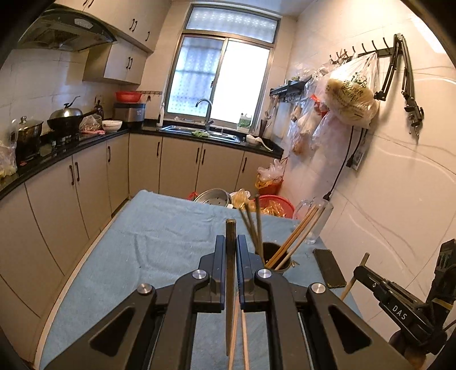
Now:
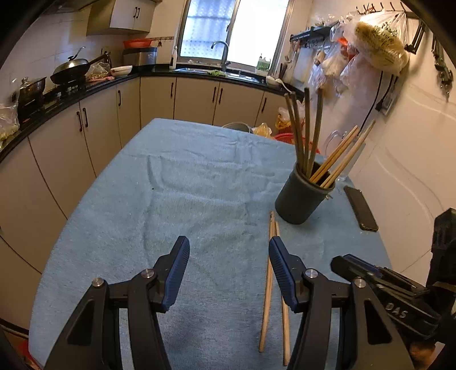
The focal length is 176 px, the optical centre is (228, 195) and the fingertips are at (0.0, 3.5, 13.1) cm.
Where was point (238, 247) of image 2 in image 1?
[209, 316]
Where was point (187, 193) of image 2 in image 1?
[168, 272]
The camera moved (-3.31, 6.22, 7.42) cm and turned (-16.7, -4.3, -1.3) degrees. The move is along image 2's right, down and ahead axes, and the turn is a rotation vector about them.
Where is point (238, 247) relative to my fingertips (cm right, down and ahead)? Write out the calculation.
Match in image 1: (209, 316)
Lens distortion: too large to triangulate
Depth ≈ 25.3 cm
Right of the camera ≈ 1.6 cm
Down from the camera ≈ 7.7 cm
From the fingertips = (right, down, depth) − fingertips = (1.6, 7.7, 25.3) − (0.0, 3.5, 13.1) = (1.6, 4.2, 12.2) cm
Would closing now pinch that exact spot? no
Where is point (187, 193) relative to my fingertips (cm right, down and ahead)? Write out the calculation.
Match in image 1: (168, 272)
Lens distortion: too large to triangulate
Depth ≈ 30.8 cm
Right of the camera ≈ -7.3 cm
Down from the camera ≈ -0.5 cm
From the fingertips = (right, down, depth) − fingertips = (-7.3, -0.5, 30.8) − (0.0, 3.5, 13.1) = (-7.3, -4.0, 17.7) cm
Would closing now pinch that exact spot? no
